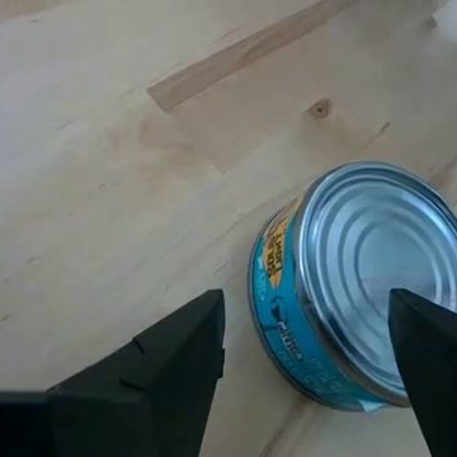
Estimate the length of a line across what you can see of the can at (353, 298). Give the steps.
Real size ≈ 8.5 cm
Endpoints: (280, 369), (449, 208)
Apparent size = √((449 − 280)² + (369 − 208)²) = 233 px
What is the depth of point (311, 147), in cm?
18.2
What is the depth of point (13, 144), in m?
0.125
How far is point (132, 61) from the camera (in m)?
0.156
